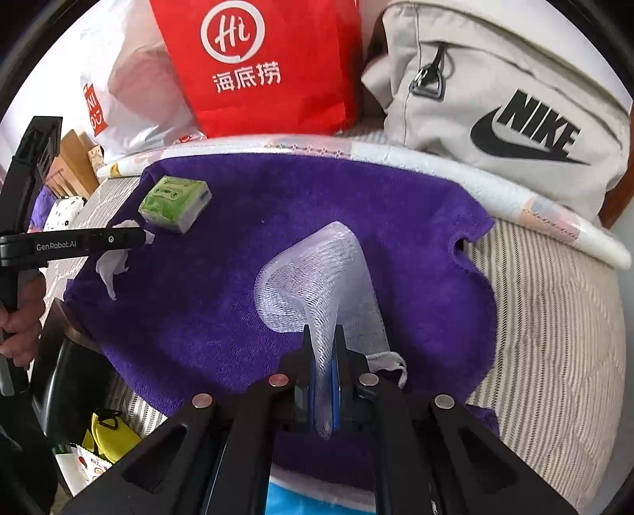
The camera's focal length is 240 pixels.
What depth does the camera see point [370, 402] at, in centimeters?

~6.9 centimeters

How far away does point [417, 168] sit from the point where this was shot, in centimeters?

~17.4 centimeters

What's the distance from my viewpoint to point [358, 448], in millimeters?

~101 millimeters

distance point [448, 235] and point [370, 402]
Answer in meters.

~0.119 meters

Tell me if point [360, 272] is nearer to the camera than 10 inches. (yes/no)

yes

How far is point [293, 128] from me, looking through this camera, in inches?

~10.1 inches

